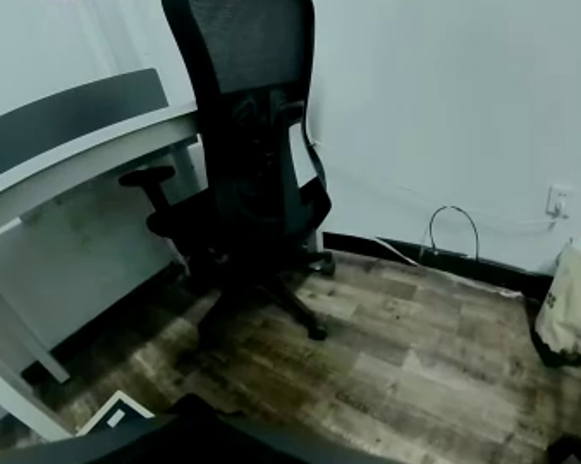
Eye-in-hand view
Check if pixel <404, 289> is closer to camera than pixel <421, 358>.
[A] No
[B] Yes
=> [A]
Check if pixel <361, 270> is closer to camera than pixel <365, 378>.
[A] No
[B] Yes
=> [A]
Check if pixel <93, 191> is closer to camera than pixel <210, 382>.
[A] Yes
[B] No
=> [B]
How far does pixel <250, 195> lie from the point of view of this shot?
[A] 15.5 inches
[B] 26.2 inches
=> [B]
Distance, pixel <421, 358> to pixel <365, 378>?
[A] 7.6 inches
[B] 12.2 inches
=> [A]
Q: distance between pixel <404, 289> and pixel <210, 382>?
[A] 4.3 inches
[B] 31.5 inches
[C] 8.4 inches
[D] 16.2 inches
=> [B]
